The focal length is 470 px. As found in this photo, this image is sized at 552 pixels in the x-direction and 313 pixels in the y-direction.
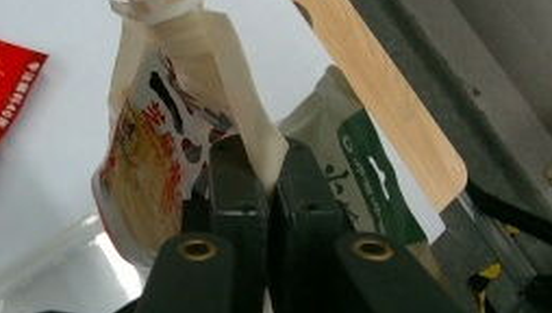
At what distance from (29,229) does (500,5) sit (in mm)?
1764

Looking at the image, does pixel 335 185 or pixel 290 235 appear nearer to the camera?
pixel 290 235

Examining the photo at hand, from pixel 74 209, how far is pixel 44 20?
154 mm

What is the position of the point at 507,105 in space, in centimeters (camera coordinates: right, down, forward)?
(70.8, -16.0, 155.7)

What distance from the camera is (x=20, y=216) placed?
305mm

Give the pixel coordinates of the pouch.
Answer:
(183, 111)

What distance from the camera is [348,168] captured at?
0.292 metres

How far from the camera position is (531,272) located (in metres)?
1.377

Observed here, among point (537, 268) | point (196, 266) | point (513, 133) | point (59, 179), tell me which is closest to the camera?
point (196, 266)

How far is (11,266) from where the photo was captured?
0.966 feet

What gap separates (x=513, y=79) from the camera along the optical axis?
160.9 centimetres

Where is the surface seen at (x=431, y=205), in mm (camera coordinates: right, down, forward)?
(148, 47, 480)

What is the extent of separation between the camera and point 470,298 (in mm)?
1294

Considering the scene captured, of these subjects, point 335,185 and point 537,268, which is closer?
point 335,185

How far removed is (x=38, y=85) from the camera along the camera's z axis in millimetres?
334

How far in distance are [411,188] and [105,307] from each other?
301mm

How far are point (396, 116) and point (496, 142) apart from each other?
3.612 feet

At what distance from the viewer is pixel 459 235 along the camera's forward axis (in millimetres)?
1344
